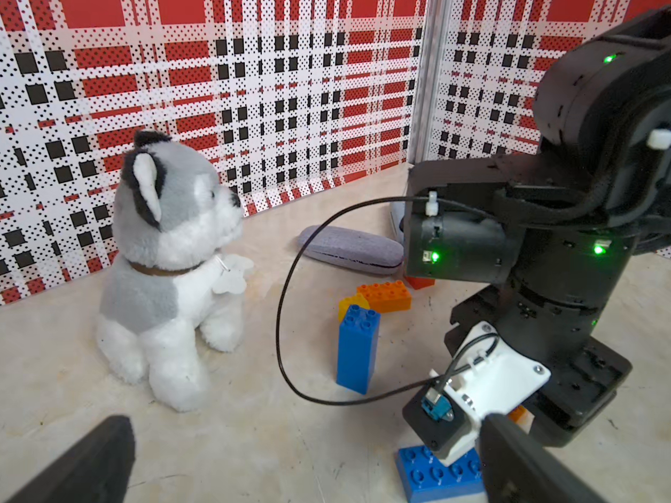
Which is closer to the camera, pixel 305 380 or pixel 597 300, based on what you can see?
pixel 597 300

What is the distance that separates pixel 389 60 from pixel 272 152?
0.329m

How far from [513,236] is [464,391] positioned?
10.0cm

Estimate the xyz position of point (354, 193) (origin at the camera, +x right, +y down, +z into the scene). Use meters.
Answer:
(0.036, -0.116, 0.762)

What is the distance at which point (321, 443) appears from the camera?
1.098 ft

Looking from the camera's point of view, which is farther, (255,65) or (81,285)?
(255,65)

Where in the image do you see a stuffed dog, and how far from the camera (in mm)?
(172, 272), 320 mm

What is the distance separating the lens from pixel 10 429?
12.46 inches

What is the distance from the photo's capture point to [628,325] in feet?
1.593

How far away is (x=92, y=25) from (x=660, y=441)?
2.392 ft

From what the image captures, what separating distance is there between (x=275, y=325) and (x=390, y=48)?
2.033ft

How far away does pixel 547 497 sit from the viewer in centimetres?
7.4

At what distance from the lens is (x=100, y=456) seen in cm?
8.2

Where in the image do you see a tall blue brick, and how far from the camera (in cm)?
[357, 349], 35.0 cm

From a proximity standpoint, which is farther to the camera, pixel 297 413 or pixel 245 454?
pixel 297 413

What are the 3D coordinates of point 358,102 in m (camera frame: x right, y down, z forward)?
(0.045, -0.303, 0.771)

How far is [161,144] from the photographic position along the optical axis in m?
0.309

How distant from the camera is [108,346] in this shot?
35.3 cm

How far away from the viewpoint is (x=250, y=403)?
35.9cm
